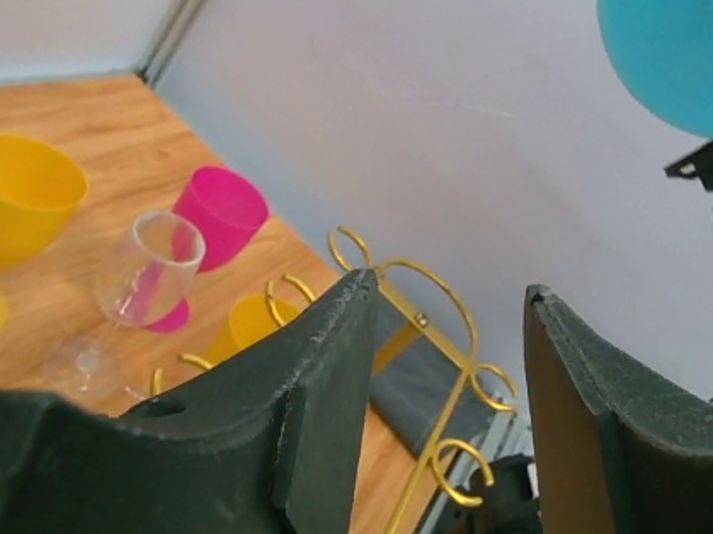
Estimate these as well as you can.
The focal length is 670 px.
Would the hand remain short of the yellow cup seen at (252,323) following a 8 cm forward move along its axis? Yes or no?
yes
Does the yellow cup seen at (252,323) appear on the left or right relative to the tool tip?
left
